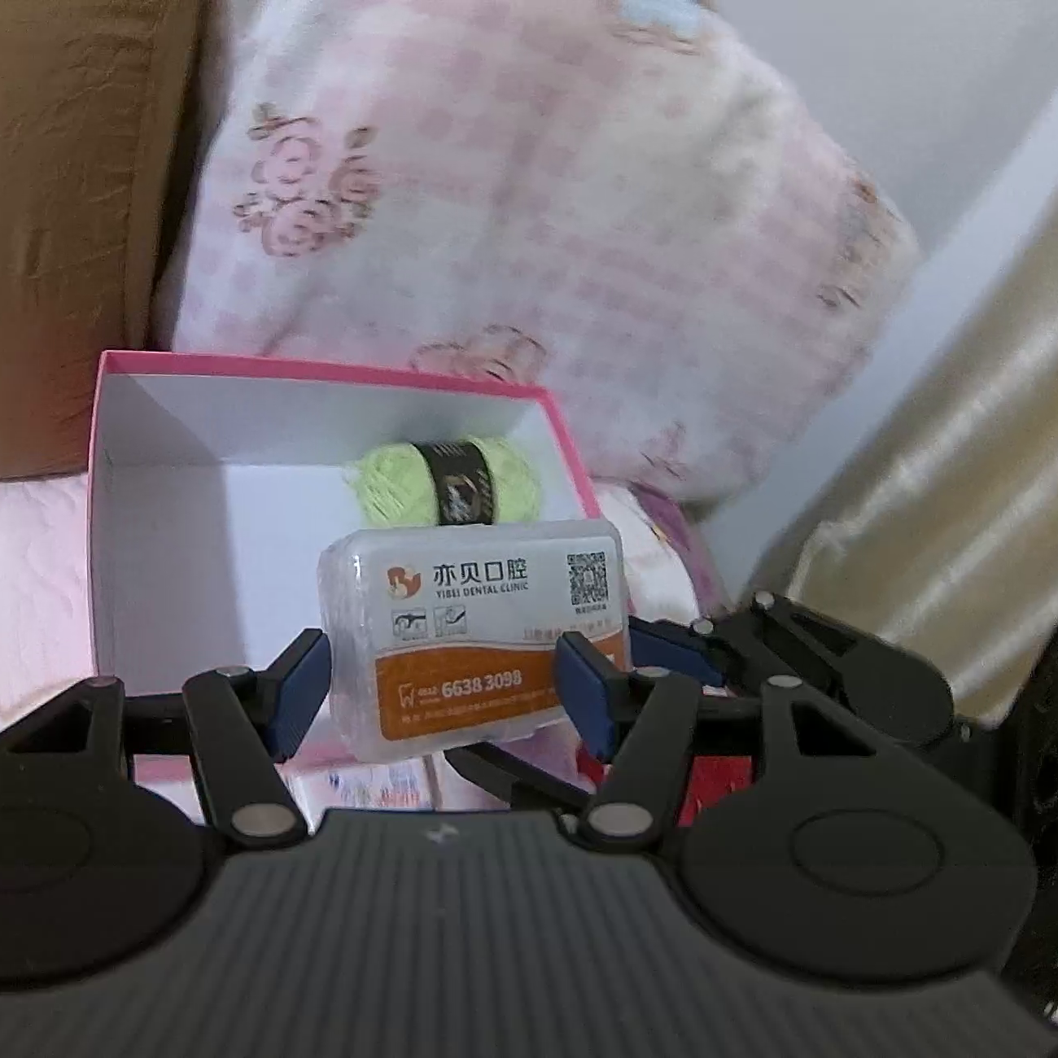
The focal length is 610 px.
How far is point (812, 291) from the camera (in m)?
0.404
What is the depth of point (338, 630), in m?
0.144
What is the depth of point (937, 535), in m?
0.564
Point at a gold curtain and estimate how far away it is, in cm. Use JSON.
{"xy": [960, 455], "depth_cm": 50.5}
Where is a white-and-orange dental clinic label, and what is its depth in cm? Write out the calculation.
Pixel: (474, 642)
Edge pixels: (484, 538), (511, 718)
Apparent span = sqrt((511 - 484)**2 + (718 - 538)**2) = 182 px
True span ~ 4.7 cm
Depth = focal length * true span / apparent span = 610 * 4.7 / 182 = 15.8 cm
